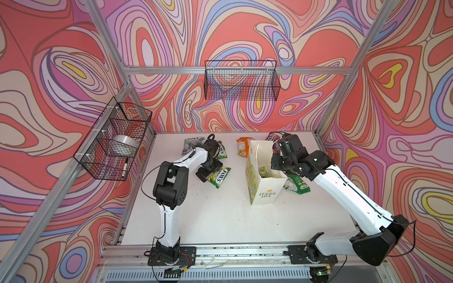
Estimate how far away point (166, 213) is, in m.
0.573
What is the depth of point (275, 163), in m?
0.671
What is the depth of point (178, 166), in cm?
57.0
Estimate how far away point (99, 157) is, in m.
0.718
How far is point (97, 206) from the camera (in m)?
0.741
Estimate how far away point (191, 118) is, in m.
1.188
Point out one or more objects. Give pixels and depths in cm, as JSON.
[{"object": "silver tape roll", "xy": [123, 141], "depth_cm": 75.4}]
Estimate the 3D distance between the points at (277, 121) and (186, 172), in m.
0.870
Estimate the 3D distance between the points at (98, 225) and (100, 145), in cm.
34.5
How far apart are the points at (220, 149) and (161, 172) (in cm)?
57.8
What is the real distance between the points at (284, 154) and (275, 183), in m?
0.193
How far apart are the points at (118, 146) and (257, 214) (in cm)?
71.0
